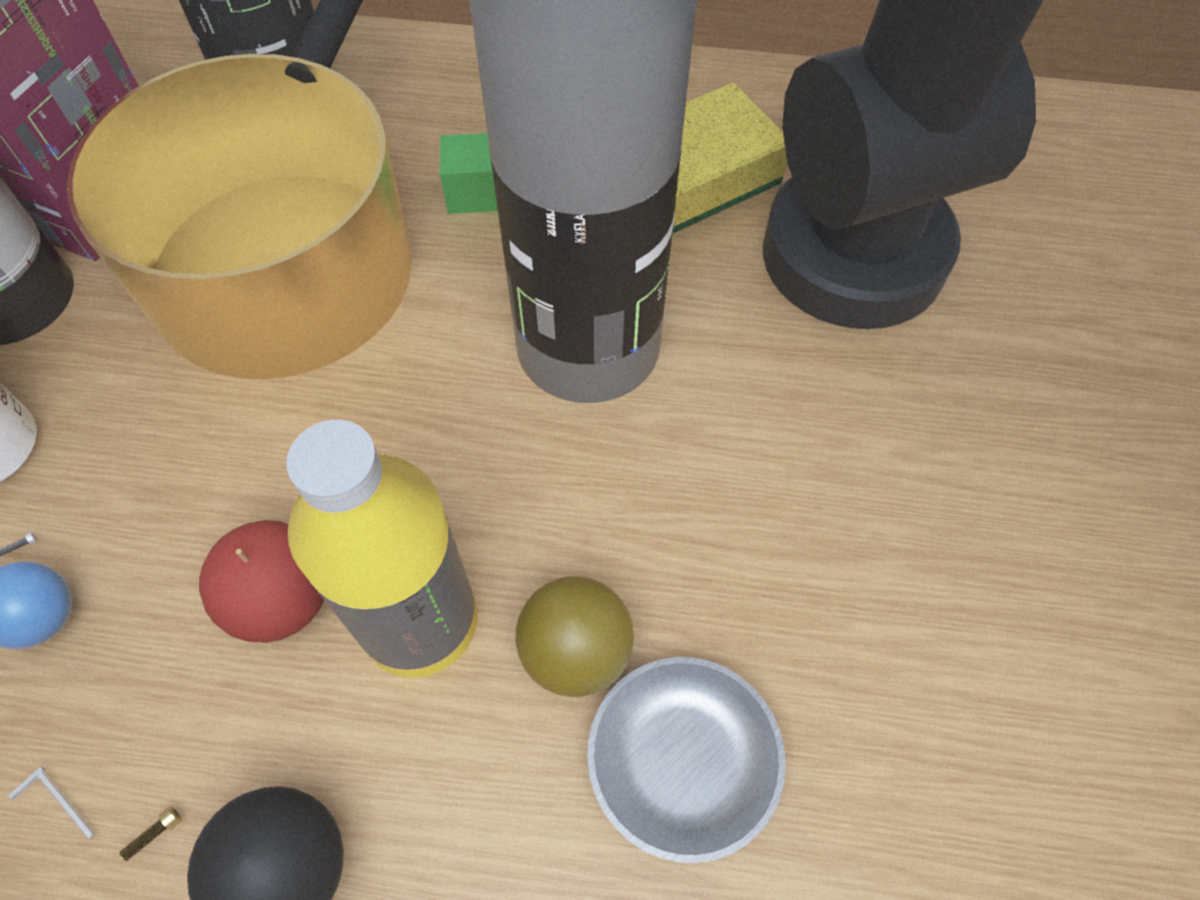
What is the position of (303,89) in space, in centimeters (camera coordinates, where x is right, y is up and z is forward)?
(-18.0, 21.9, 54.6)

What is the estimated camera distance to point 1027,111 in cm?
45.5

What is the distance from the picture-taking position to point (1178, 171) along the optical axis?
0.620 m

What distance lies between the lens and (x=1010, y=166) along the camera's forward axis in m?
0.478

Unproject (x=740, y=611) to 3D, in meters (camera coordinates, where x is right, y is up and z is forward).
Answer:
(0.073, -0.084, 0.466)

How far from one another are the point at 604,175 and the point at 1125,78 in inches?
65.52

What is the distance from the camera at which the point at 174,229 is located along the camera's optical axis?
58.4 centimetres

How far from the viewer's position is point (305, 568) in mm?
344

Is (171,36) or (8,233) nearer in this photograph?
(8,233)

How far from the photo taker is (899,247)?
52.3 cm

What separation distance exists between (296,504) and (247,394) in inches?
8.38

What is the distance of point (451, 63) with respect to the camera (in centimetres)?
67.1

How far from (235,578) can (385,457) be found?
0.123 meters

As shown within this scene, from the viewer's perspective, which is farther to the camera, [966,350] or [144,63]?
[144,63]

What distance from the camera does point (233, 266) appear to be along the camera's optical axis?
1.875ft

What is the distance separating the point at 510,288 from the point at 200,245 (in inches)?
9.37
